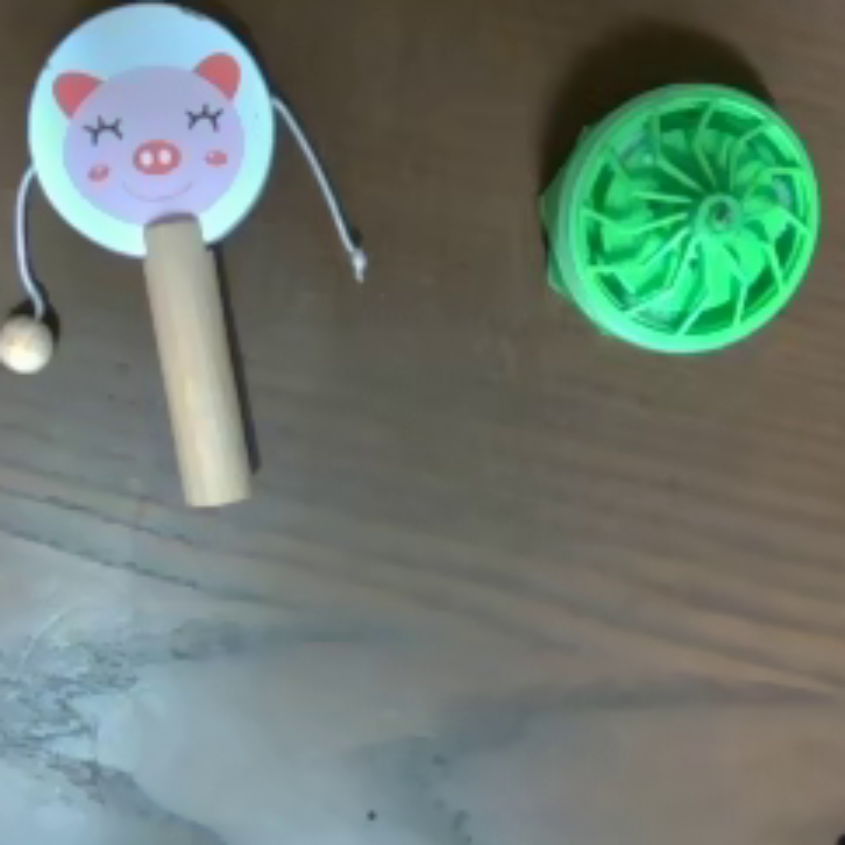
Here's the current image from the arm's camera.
To make the wooden handle bump the ball by a sideways shove, should the shove go leftward or rightward, as the camera sees it?
rightward
If the camera had to face the ball squarely, which way would it rotate, left or right?
right
With col = int(2 * x / width), which index would the wooden handle get, column 0 or column 1?
column 0
